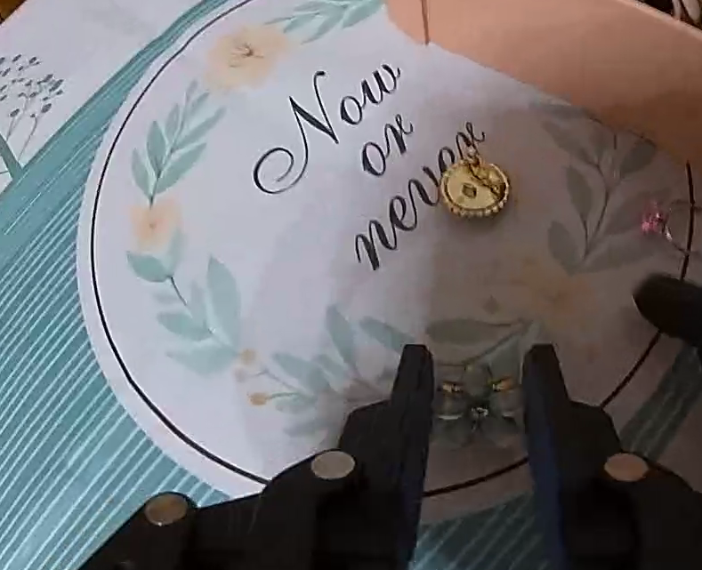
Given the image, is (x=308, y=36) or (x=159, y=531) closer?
(x=159, y=531)

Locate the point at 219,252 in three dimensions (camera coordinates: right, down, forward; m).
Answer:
(-0.039, -0.009, 0.158)

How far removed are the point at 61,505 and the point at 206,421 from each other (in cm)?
6.0

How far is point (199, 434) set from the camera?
0.140 m

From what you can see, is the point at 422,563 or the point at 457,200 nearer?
the point at 422,563

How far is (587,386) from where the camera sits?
0.123m

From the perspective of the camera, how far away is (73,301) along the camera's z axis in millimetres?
164

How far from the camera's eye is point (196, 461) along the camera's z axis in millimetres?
138

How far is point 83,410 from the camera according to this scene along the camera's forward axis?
5.89 inches

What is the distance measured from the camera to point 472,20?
14.9cm

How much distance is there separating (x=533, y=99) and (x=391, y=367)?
93 millimetres

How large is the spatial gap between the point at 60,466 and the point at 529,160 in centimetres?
16.9

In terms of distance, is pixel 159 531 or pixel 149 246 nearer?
pixel 159 531

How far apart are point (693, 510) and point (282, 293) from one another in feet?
0.373

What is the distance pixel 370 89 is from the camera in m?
0.169

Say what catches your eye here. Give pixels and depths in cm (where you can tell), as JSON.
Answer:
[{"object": "pink-stone ring", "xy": [666, 223]}, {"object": "pink tray", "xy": [613, 60], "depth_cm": 12.5}, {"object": "flower brooch", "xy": [476, 399], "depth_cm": 12.6}, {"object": "gold pendant", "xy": [473, 185], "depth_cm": 14.7}]

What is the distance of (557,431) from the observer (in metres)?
0.088

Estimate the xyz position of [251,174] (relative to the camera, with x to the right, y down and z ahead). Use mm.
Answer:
(-32, -33, 166)
